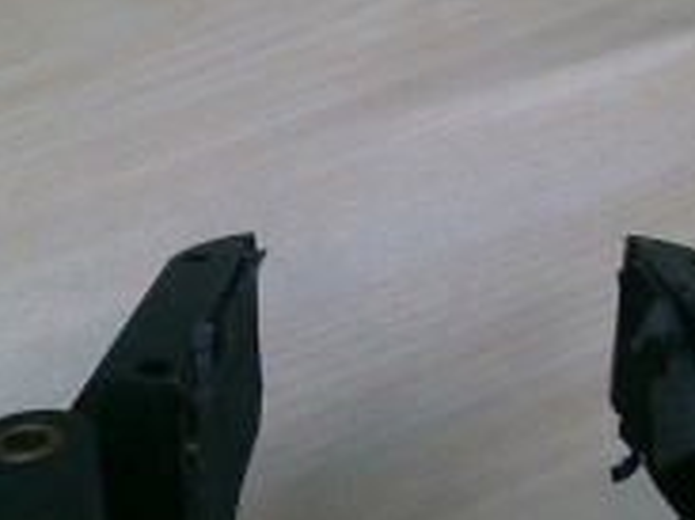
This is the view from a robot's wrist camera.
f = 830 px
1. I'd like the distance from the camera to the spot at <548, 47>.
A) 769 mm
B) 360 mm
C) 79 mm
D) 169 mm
D
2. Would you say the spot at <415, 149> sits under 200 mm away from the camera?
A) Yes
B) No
A
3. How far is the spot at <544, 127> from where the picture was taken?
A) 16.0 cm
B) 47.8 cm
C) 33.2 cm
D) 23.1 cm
A
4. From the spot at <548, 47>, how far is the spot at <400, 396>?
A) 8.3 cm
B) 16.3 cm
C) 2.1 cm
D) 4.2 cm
A
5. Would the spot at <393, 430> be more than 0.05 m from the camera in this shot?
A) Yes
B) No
A
